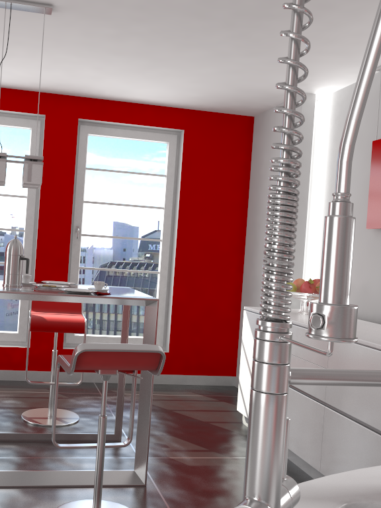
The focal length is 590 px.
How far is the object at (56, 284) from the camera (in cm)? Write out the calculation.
Edges: (40, 282), (77, 284)
Real size ~ 23.0 cm
Size in the image = sqrt((77 - 40)**2 + (284 - 282)**2) = 37 px
Depth = focal length * real size / size in the image = 590 * 23.0 / 37 = 366.8 cm
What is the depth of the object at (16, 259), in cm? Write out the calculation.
Edges: (17, 237), (13, 288)
Real size ~ 29.6 cm
Size in the image = sqrt((17 - 13)**2 + (288 - 237)**2) = 51 px
Depth = focal length * real size / size in the image = 590 * 29.6 / 51 = 342.4 cm
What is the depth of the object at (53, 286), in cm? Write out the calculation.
Edges: (34, 285), (69, 287)
Real size ~ 20.2 cm
Size in the image = sqrt((69 - 34)**2 + (287 - 285)**2) = 35 px
Depth = focal length * real size / size in the image = 590 * 20.2 / 35 = 340.5 cm
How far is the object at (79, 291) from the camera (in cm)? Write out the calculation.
Edges: (61, 289), (96, 290)
Real size ~ 18.9 cm
Size in the image = sqrt((96 - 61)**2 + (290 - 289)**2) = 35 px
Depth = focal length * real size / size in the image = 590 * 18.9 / 35 = 318.6 cm
